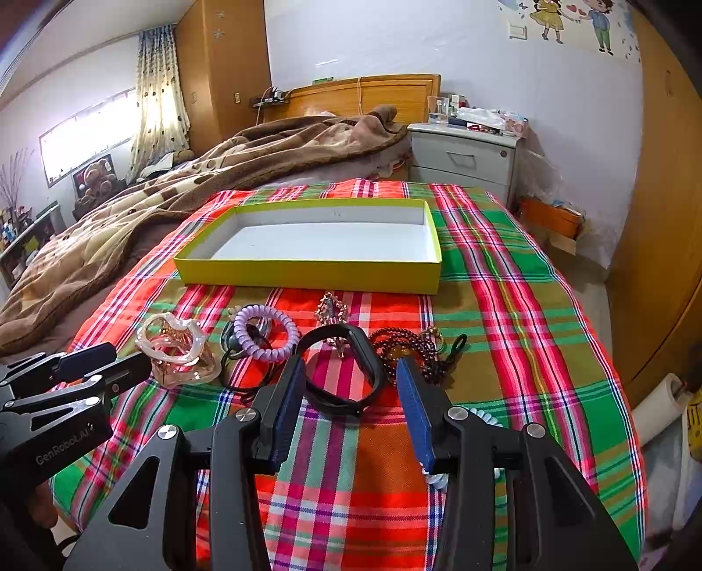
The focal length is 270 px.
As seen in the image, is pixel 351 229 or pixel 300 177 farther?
pixel 300 177

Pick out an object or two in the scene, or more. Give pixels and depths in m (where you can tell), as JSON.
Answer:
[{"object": "empty yellow box", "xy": [307, 274], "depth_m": 0.235}, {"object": "grey nightstand", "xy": [464, 153], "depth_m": 0.785}, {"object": "black band", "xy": [346, 373]}, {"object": "silver brooch", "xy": [332, 312], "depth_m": 0.215}, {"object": "purple coil hair tie", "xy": [265, 331]}, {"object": "dark bead bracelet", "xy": [405, 349]}]

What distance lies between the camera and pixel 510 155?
68.8cm

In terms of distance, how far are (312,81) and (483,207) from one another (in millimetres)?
1831

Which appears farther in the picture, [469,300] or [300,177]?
[300,177]

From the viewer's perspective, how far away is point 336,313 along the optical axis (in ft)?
0.73

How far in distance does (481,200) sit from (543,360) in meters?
0.33

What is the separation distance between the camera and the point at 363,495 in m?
0.11

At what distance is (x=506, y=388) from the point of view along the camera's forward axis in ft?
0.51

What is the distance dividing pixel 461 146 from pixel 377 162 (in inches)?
12.06

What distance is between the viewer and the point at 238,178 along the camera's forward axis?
2.046 feet

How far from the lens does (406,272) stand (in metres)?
0.22

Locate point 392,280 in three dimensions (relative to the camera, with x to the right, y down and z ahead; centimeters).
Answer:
(3.7, -1.3, 22.6)

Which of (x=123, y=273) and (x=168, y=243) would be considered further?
(x=123, y=273)

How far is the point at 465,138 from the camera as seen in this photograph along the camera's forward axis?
2.460ft

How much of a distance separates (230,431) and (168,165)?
2.60m

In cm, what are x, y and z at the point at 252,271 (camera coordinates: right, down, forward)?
(-9.0, -2.3, 24.3)

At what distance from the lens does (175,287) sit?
0.27 metres
